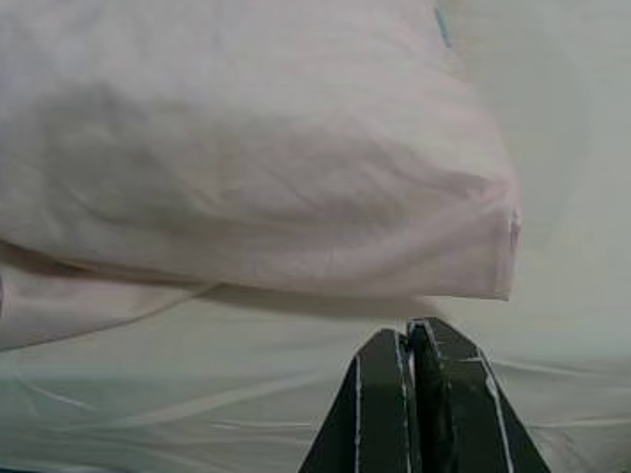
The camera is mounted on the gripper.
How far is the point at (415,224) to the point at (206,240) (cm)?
around 9.8 centimeters
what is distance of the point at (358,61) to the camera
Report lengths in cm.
around 32.2 centimeters
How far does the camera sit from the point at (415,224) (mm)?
around 322 millimeters
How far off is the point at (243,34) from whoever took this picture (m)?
around 0.316 meters
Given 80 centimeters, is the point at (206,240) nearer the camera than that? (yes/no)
yes
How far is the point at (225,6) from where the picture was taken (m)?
around 0.323 meters
